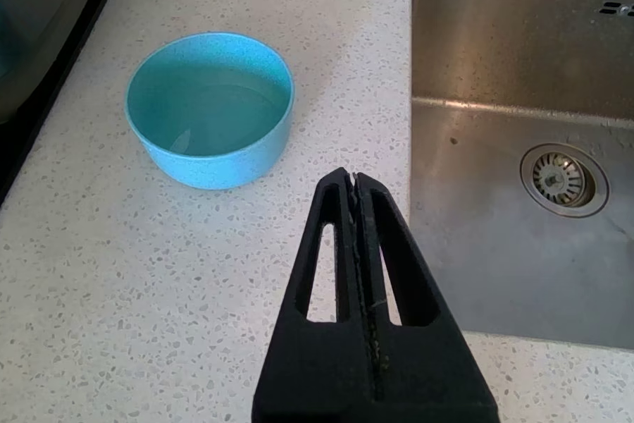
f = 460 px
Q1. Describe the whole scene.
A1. A black gripper with closed, slotted fingers points out over a pale speckled countertop. A round light blue bowl sits on the counter to the left, and a stainless steel sink with a drain is on the right. A dark-edged object is partly visible in the upper left corner.

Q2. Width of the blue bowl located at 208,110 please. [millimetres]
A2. The blue bowl located at 208,110: about 111 mm.

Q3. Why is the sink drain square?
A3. It isn't square; it's round.

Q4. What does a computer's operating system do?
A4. It manages the computer's hardware and lets other programs run on it.

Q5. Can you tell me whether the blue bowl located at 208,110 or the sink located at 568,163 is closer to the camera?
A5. It looks like the blue bowl is nearer.

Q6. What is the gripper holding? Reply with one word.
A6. Nothing

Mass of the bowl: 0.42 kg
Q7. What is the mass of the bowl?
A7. 0.42 kg

